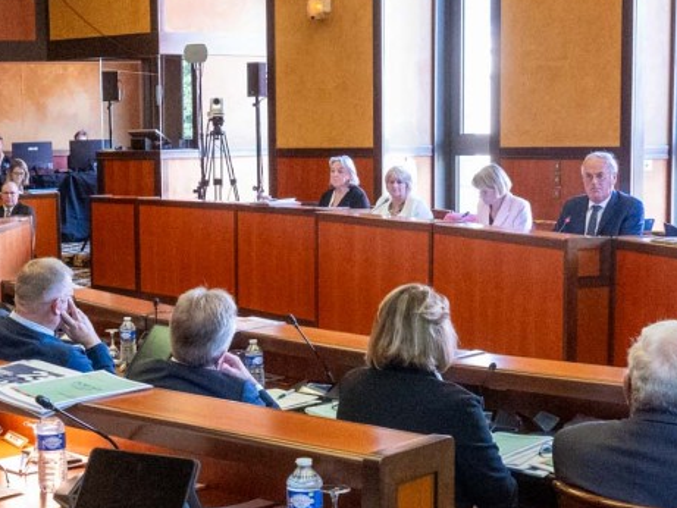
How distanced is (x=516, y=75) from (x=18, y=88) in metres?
9.78

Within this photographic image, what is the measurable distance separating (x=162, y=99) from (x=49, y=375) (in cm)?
1355

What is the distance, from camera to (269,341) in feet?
16.2

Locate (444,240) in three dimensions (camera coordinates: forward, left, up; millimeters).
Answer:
(7943, -572, 76)

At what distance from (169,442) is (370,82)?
9.33 metres

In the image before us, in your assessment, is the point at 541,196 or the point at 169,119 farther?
the point at 169,119

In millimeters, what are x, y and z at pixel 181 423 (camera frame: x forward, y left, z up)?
(2884, 324, -350)

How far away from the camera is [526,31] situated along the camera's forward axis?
1074 centimetres

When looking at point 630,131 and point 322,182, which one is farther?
point 322,182

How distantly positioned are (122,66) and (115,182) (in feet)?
14.5

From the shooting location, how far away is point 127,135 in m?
19.4

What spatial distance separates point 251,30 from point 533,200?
6.83m

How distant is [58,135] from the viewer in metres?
19.1

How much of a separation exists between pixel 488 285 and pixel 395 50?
4813 mm

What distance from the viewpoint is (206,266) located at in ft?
35.0

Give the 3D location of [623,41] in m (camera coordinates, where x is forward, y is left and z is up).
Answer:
(9.77, -1.87, 1.41)

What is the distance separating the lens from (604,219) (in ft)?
26.7

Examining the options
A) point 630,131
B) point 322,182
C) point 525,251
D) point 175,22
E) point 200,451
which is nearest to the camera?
point 200,451

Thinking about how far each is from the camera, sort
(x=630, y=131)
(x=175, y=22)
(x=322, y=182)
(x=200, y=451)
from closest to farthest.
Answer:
(x=200, y=451)
(x=630, y=131)
(x=322, y=182)
(x=175, y=22)

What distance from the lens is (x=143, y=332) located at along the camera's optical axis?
575 cm

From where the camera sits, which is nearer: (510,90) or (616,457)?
(616,457)

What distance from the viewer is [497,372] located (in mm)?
4148

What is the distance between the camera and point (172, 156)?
14230mm
